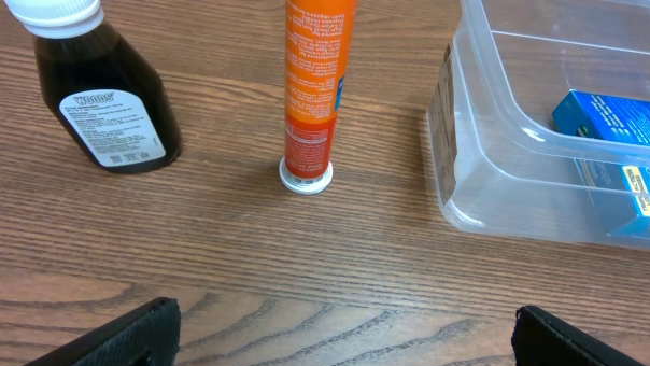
As the camera sees it, are both 'the gripper isn't right of the dark bottle at pixel x=101, y=85' and 'the dark bottle at pixel x=101, y=85 isn't left of the gripper' true?
A. yes
B. no

B. no

If this image were displayed mirrored, would the part of the blue box at pixel x=613, y=118 show up on the right or left half?
A. right
B. left

B. left

For the dark bottle at pixel x=101, y=85 to switch to the other side of the gripper, must it move right or left in the camera's view?
A. right
B. left

A. right

Treating the image as a 2D array with row 0 at the bottom, is the dark bottle at pixel x=101, y=85 in a higher-numbered row than the orange tube?
A. no
B. yes

A. no

